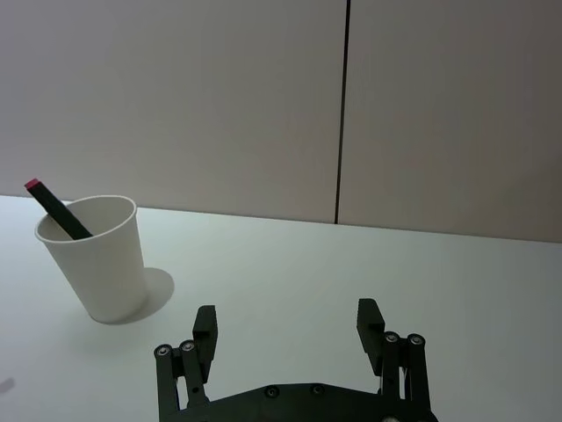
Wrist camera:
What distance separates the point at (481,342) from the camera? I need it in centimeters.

33.6 centimeters

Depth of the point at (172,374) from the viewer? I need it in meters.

0.138 meters

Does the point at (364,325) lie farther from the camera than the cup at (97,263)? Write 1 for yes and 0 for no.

0

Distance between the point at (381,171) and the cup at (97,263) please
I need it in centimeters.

35.2 centimeters

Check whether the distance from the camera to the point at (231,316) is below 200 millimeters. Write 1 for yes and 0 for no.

0

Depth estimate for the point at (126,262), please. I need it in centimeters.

33.8 centimeters

